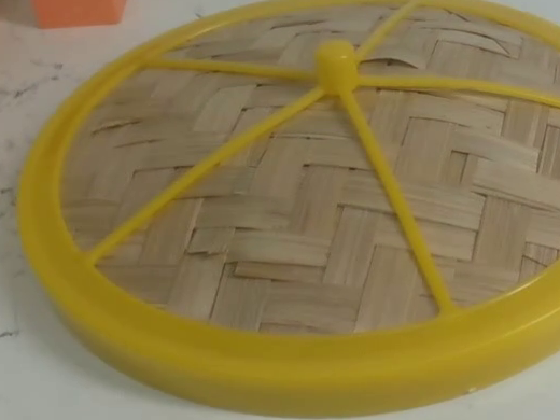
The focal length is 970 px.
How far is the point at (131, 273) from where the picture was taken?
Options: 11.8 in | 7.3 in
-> 11.8 in
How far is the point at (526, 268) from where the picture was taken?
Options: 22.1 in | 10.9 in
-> 10.9 in
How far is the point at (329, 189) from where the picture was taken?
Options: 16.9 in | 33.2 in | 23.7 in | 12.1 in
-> 12.1 in
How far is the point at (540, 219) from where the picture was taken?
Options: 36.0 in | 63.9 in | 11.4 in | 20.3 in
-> 11.4 in
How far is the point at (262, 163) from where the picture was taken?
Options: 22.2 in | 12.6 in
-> 12.6 in
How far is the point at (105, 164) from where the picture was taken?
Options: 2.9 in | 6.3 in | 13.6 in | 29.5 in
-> 13.6 in
